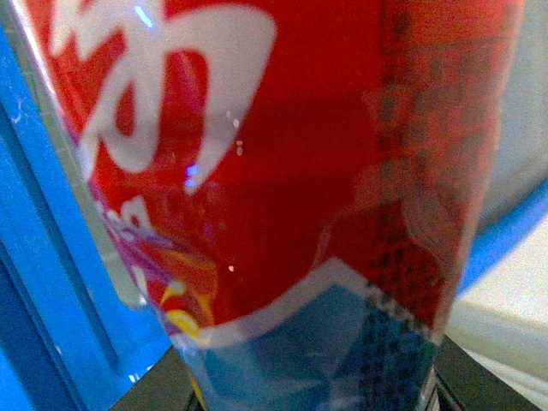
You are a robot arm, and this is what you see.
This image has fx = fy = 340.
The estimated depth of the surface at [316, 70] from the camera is 5.3 centimetres.
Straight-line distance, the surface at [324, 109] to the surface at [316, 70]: 0.6 centimetres.
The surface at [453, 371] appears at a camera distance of 6.6 centimetres.
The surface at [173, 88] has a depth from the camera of 5.5 centimetres.
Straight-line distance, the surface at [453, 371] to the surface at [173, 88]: 7.3 centimetres.
